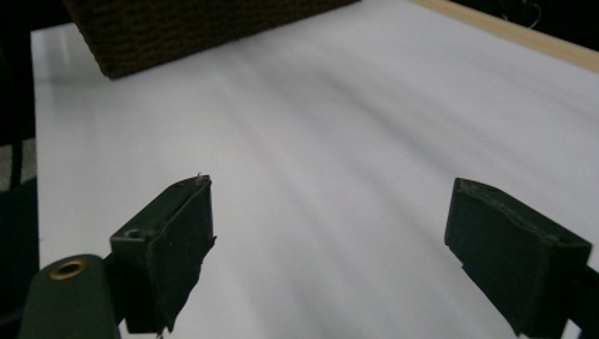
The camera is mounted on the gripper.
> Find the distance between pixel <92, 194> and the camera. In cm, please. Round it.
24 centimeters
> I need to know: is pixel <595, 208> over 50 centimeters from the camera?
No
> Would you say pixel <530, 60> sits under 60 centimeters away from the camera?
Yes
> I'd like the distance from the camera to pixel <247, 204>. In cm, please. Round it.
23 centimeters
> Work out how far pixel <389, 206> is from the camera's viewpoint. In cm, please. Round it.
22 centimeters
